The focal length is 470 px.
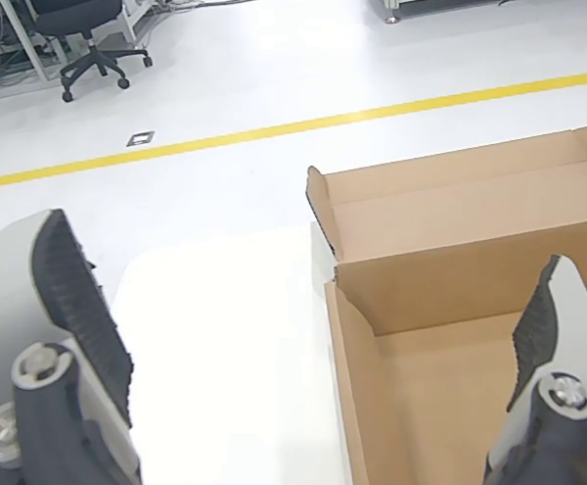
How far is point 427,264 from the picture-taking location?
343 mm

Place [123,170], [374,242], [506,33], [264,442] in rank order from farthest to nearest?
1. [506,33]
2. [123,170]
3. [374,242]
4. [264,442]

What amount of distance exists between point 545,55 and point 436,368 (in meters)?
2.505

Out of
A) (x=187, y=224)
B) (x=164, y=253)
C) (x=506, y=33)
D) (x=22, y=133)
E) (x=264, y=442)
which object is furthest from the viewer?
(x=22, y=133)

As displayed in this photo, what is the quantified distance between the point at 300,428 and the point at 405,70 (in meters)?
2.417

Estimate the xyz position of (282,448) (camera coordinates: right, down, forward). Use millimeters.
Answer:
(-8, 142, 323)

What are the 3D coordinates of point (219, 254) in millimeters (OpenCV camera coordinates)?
(-76, 12, 486)

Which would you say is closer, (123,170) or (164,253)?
(164,253)

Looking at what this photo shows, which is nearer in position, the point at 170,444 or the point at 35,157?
the point at 170,444

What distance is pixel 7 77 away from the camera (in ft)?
11.863

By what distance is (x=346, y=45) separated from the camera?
2.800m

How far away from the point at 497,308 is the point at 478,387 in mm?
70

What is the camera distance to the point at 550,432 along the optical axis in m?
0.072

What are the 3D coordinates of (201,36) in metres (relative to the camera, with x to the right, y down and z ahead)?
(-0.682, -1.515, 3.422)

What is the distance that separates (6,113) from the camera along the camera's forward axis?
3066 mm

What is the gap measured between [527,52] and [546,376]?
8.959ft

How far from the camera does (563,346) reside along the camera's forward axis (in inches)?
3.48

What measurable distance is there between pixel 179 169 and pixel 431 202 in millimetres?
1810

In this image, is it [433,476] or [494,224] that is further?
[494,224]

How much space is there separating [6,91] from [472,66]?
3215 millimetres

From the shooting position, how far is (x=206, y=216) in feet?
5.981

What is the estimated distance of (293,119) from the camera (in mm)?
2273

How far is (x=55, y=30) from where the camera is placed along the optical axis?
112.66 inches
